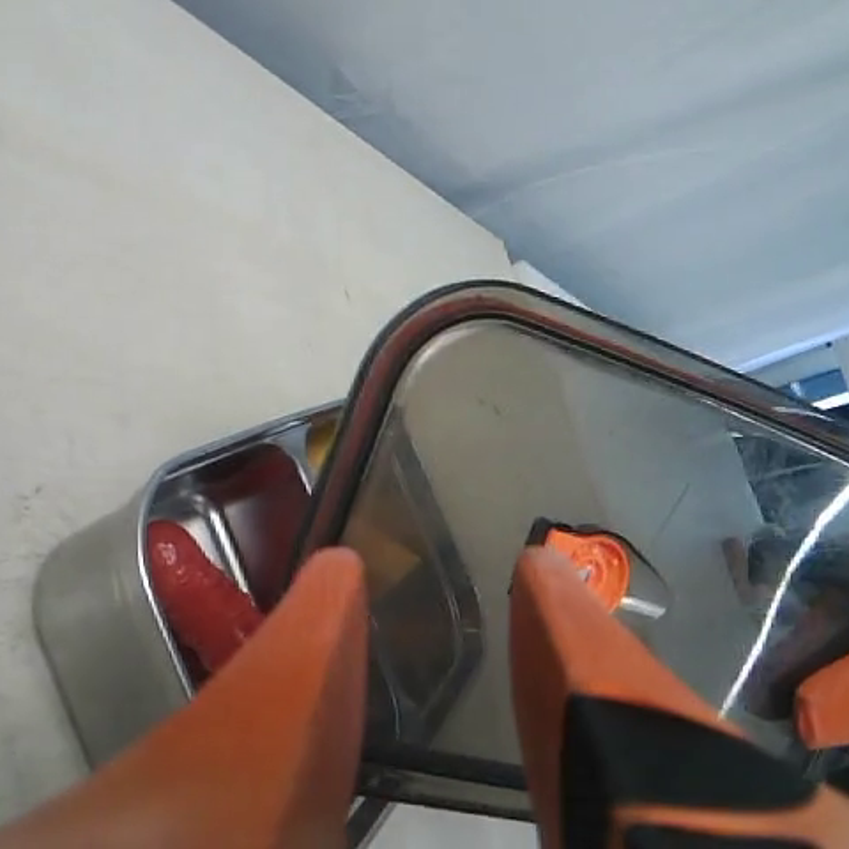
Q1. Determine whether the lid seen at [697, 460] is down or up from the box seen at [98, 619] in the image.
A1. up

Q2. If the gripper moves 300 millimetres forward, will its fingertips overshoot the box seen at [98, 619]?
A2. yep

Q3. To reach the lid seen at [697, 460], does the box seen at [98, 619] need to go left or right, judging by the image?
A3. right

